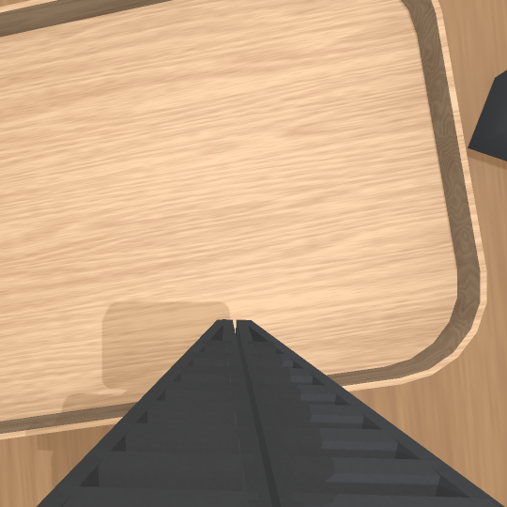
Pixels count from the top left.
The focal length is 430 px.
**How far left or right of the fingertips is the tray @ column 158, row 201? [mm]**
left: 30 millimetres

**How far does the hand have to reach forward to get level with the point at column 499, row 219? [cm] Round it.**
8 centimetres

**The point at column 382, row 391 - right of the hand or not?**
yep

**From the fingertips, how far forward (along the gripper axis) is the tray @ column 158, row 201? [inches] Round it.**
4 inches

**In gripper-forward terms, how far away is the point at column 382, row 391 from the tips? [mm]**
61 millimetres

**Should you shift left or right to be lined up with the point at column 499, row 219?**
right

